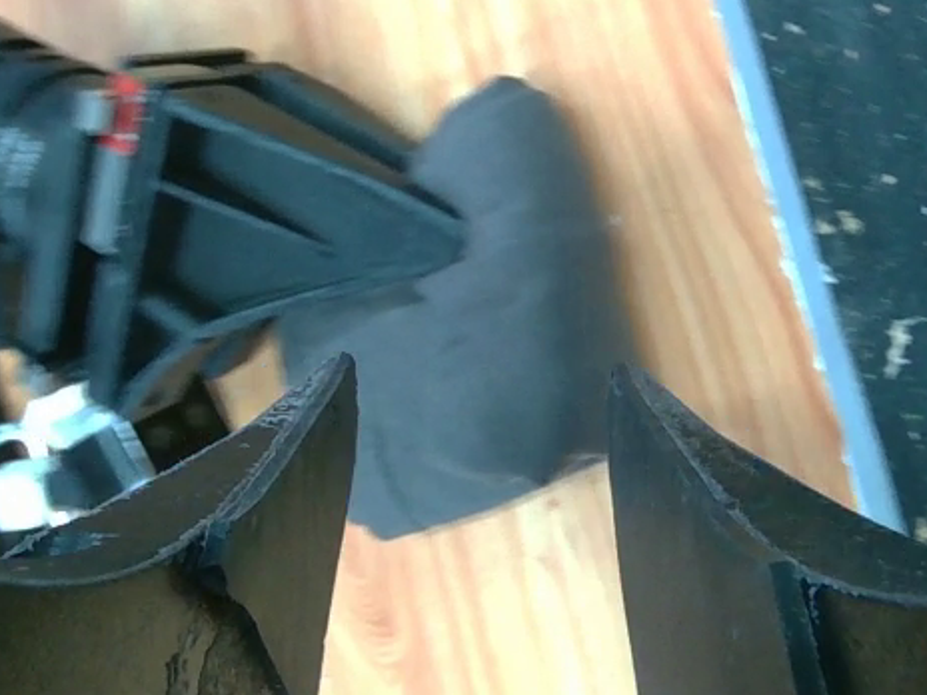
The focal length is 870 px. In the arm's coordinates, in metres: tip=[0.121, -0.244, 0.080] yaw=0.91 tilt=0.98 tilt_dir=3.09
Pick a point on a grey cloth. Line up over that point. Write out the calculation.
Grey cloth: at (488, 346)
Going straight down, the gripper lands at: (676, 324)
Error right in the picture ~ -0.028 m
Error up in the picture ~ -0.004 m
Picture right, in the arm's axes = (cos(yaw), sin(yaw)) = (cos(0.91), sin(0.91)) = (0.614, 0.790)
Picture up, in the arm's axes = (-sin(yaw), cos(yaw)) = (-0.790, 0.614)
Move = error right * picture right + error up * picture up = -0.028 * (0.614, 0.790) + (-0.004) * (-0.790, 0.614) = (-0.014, -0.025) m
Target = tip + move = (0.121, -0.244) + (-0.014, -0.025) = (0.107, -0.269) m
Length of the move = sqrt((-0.014)**2 + (-0.025)**2) = 0.029 m
Already lined up (within 0.02 m)? 0.029 >= 0.02, so no
